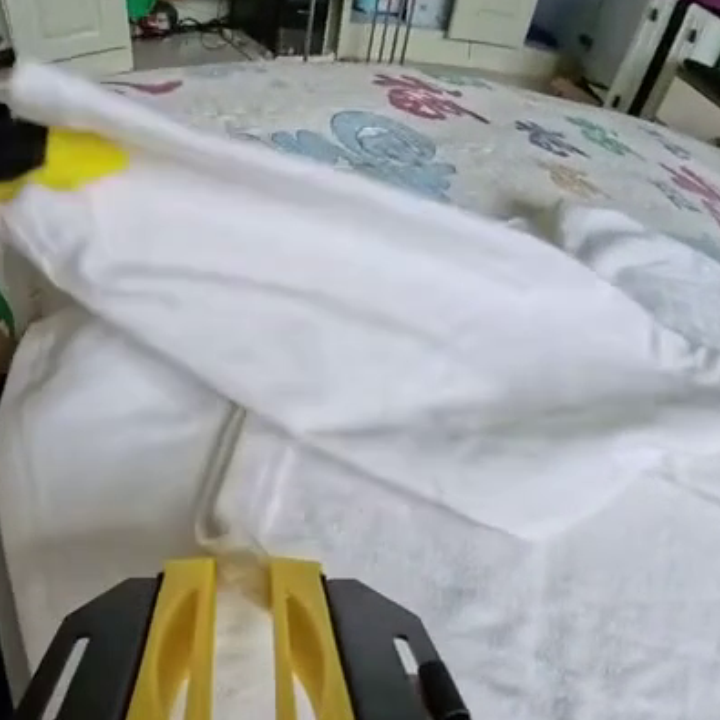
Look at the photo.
shallower of the surface at (x=668, y=571) and the surface at (x=617, y=308): the surface at (x=668, y=571)
spatial distance the surface at (x=668, y=571) to the surface at (x=343, y=445): 0.163 m
the surface at (x=363, y=451) depth: 0.216 m
the surface at (x=582, y=691) vs the surface at (x=473, y=144) nearer: the surface at (x=582, y=691)
Euclidean the surface at (x=582, y=691)–the surface at (x=363, y=451): 0.132 m
the surface at (x=617, y=308) to the surface at (x=473, y=144) dist: 0.248 m
the surface at (x=343, y=445) distance to camera: 0.215 m
measured depth of the surface at (x=555, y=617): 0.186 m
